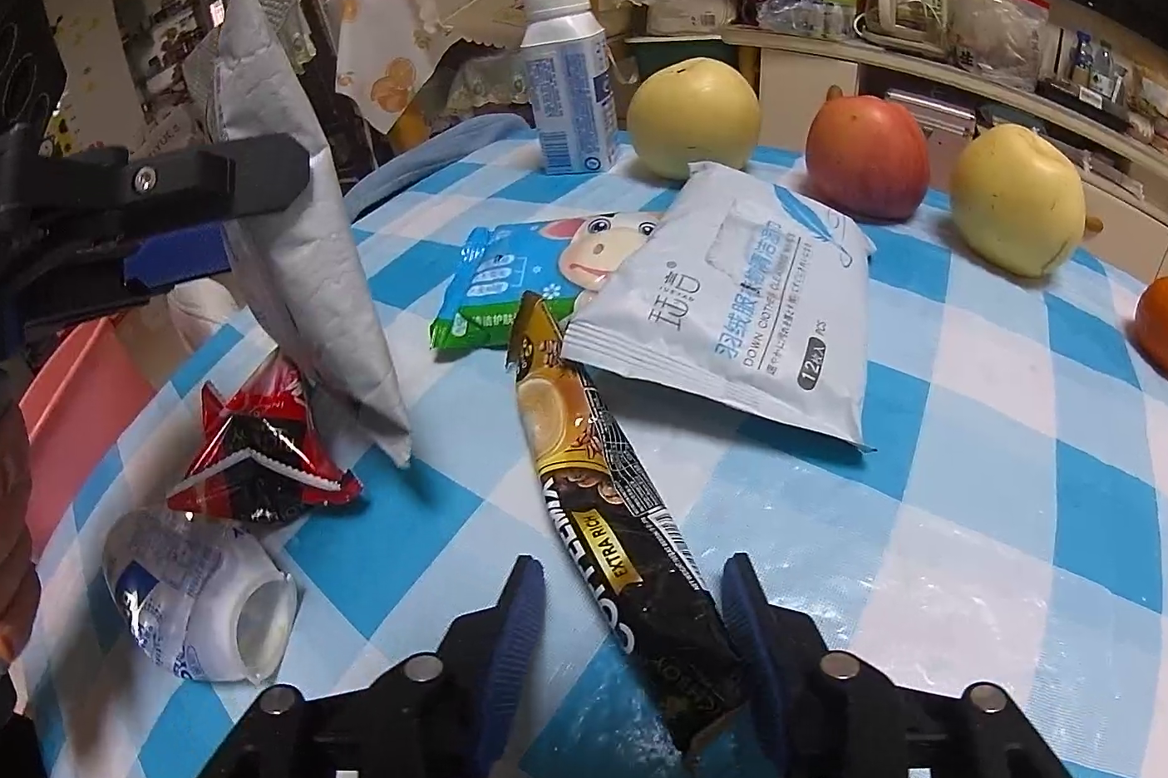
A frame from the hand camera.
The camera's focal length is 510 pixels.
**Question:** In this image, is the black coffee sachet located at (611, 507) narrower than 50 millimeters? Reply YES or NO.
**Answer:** YES.

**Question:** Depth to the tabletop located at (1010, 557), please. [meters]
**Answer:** From the viewpoint of this photo, the tabletop located at (1010, 557) is 0.119 meters away.

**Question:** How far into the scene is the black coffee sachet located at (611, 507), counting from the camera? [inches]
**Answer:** From where the picture was taken, the black coffee sachet located at (611, 507) is about 5.1 inches away.

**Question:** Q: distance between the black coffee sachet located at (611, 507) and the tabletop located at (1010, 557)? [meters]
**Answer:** The distance separating the black coffee sachet located at (611, 507) and the tabletop located at (1010, 557) is roughly 0.118 meters.

